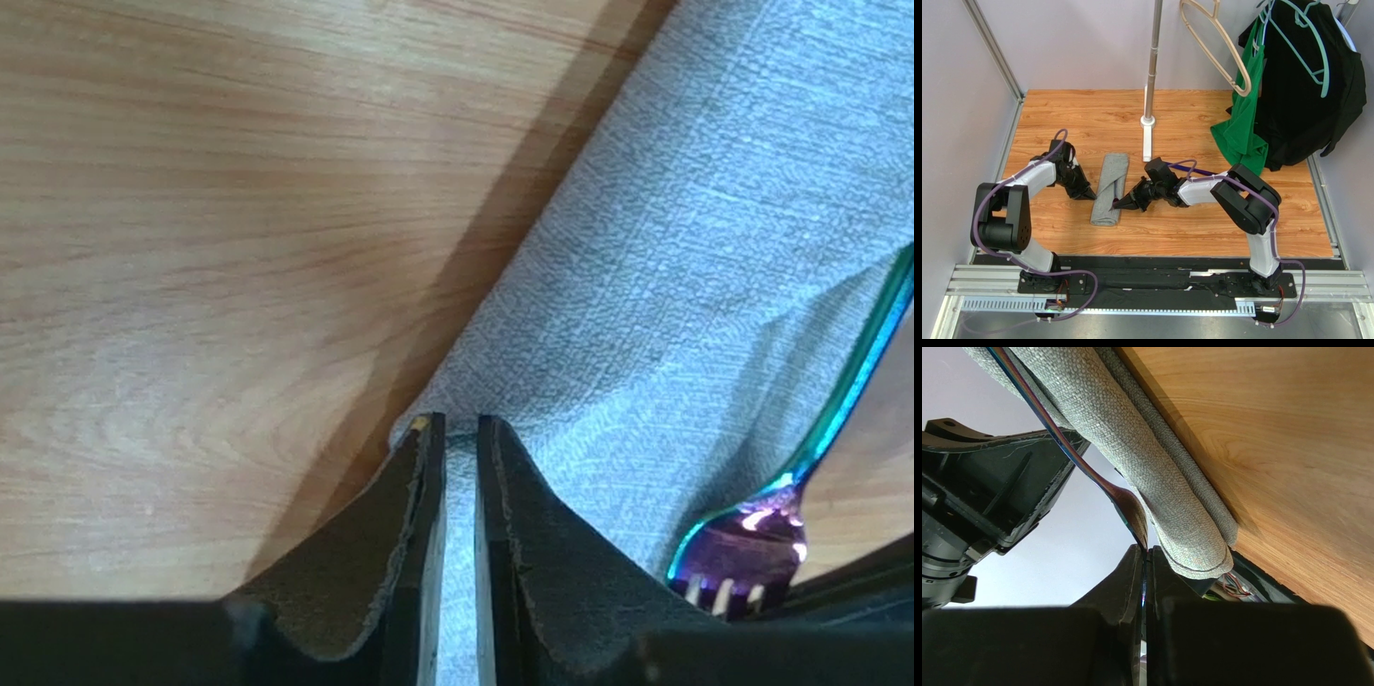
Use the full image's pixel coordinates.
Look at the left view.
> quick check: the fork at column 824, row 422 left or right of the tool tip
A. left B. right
B
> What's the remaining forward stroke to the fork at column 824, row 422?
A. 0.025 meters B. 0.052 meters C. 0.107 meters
A
